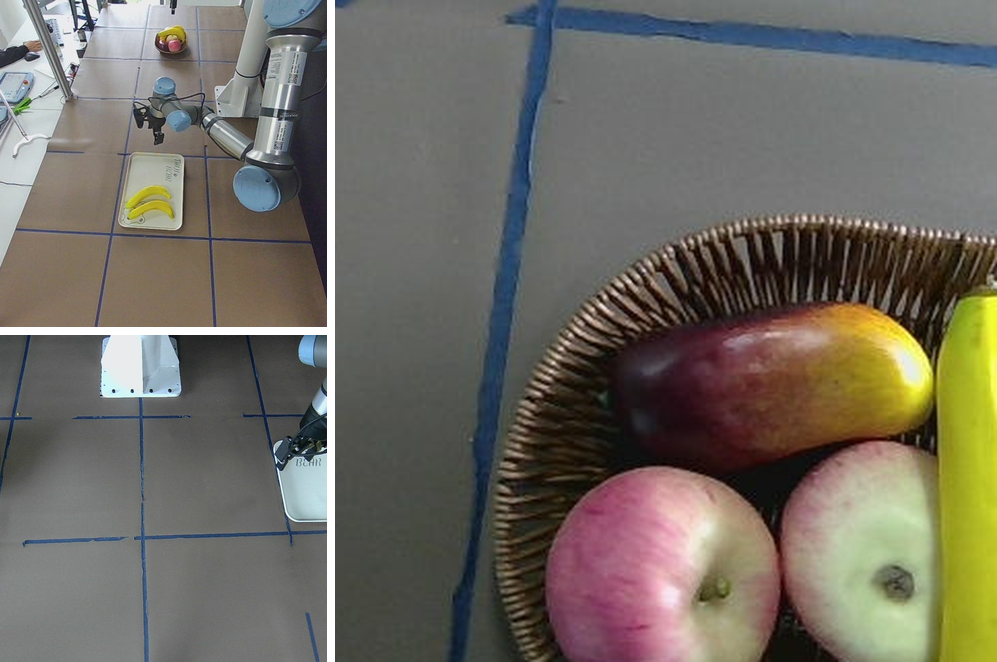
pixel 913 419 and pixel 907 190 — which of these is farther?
pixel 907 190

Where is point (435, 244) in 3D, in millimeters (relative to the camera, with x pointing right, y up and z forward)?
(-102, 38, 418)

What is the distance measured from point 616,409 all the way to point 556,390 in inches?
1.03

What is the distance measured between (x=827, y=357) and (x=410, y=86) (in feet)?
0.731

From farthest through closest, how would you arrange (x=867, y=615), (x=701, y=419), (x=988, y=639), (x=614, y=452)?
(x=614, y=452) > (x=701, y=419) > (x=867, y=615) > (x=988, y=639)

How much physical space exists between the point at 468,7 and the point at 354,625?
0.275m

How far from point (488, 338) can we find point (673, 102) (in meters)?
0.132

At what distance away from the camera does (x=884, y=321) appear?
0.355 m

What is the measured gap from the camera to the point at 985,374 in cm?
30.9

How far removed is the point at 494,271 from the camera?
0.416 meters

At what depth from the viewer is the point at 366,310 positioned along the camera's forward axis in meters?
0.420

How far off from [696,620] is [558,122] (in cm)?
21.6

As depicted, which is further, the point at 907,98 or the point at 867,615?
the point at 907,98

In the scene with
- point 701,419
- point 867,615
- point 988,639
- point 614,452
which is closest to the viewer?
point 988,639

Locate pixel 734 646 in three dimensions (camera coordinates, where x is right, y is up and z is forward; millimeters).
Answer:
(23, -106, 329)

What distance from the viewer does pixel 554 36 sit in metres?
0.416

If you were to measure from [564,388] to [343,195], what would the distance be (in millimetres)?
140

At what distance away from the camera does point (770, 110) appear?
1.342ft

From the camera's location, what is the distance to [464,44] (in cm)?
41.9

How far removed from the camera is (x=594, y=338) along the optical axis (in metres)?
0.372

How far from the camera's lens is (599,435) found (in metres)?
0.395

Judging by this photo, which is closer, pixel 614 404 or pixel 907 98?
pixel 614 404

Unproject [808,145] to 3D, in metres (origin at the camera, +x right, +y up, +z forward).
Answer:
(0.061, 0.080, 0.408)
